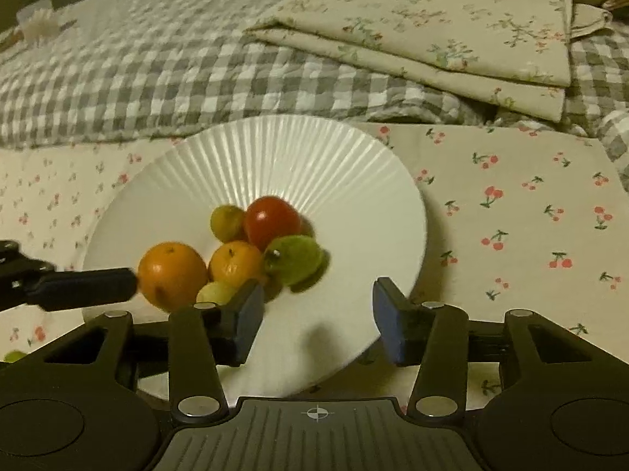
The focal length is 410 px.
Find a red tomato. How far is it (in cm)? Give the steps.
Location: (271, 218)
Edges: (245, 232), (294, 208)
Span in pixels = √((294 - 245)² + (232 - 208)²) = 55 px
Physical span ≈ 3.3 cm
Depth = focal length · physical span / span in pixels = 410 · 3.3 / 55 = 24.6 cm
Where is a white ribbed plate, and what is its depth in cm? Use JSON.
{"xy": [361, 203], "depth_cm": 24.5}
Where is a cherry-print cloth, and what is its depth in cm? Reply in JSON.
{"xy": [530, 223], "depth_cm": 22.3}
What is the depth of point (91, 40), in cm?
46.0
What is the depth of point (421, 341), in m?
0.092
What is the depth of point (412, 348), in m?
0.092
